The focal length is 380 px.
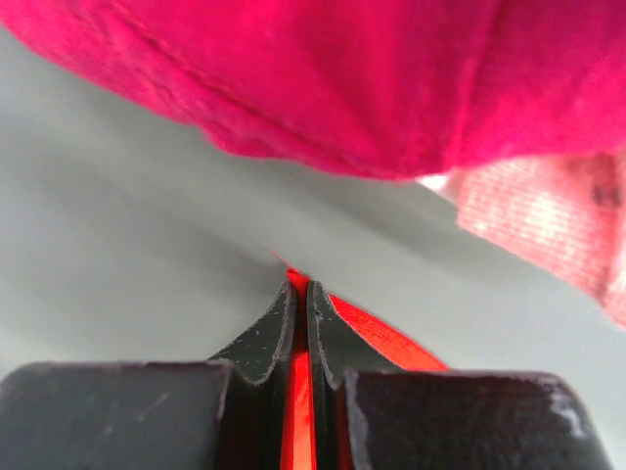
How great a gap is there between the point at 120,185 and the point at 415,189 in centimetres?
11.0

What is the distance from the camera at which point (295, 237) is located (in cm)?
14.8

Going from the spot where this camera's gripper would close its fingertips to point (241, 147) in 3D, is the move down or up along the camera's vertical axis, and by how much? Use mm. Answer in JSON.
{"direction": "up", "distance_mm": 53}

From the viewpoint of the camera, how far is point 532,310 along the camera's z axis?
16.2cm

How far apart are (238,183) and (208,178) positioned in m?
0.011

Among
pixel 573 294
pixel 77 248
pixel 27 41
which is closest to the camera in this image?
pixel 27 41

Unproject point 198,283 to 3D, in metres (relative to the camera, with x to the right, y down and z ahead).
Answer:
(-0.045, 0.018, 0.149)

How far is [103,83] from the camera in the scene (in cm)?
12.8

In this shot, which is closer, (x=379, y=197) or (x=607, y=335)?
(x=379, y=197)

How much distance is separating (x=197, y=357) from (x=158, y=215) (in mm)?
59

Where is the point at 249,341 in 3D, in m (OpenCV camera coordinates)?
(-0.014, 0.024, 0.088)

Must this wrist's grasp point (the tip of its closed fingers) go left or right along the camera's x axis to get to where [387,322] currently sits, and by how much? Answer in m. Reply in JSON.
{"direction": "right", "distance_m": 0.035}

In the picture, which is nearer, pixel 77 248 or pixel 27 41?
pixel 27 41

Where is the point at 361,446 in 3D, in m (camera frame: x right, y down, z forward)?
(0.004, 0.017, 0.031)

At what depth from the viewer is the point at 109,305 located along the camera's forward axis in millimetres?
148

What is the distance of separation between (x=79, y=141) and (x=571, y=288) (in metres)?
0.203

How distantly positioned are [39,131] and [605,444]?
27.5 centimetres

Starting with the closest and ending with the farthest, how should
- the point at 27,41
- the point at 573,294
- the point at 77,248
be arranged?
1. the point at 27,41
2. the point at 77,248
3. the point at 573,294

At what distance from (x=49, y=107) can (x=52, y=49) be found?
0.067 ft

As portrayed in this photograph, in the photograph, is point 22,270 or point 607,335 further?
point 607,335

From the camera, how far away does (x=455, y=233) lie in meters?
0.153

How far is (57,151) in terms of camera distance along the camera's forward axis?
5.32 inches

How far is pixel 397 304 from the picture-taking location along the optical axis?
6.17 inches

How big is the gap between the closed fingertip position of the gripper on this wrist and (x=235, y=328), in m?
0.032

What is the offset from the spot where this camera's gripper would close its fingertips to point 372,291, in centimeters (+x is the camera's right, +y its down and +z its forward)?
(2.8, 0.1, 0.6)

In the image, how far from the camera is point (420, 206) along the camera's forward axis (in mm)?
149

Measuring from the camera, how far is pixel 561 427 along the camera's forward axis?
1.21 inches
